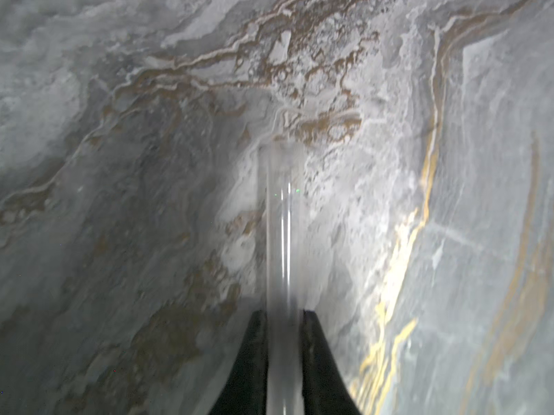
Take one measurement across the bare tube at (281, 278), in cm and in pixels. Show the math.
Actual size ≈ 1.4 cm
Edge pixels: (266, 278), (300, 278)
Apparent size = 300 - 266 = 34 px
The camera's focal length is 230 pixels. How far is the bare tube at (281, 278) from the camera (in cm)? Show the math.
Depth = focal length × actual size / apparent size = 230 × 1.4 / 34 = 9.5 cm
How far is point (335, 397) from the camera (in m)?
0.062
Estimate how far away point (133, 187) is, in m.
0.105
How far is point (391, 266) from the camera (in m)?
0.099
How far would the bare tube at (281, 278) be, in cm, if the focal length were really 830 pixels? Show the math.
Depth = focal length × actual size / apparent size = 830 × 1.4 / 34 = 34.2 cm
